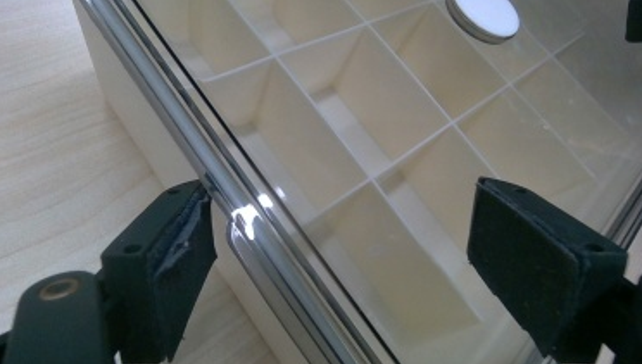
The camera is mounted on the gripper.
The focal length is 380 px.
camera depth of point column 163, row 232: 69 millimetres
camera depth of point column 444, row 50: 219 millimetres
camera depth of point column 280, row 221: 83 millimetres
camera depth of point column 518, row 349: 97 millimetres
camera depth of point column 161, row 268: 65 millimetres
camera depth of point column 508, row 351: 103 millimetres
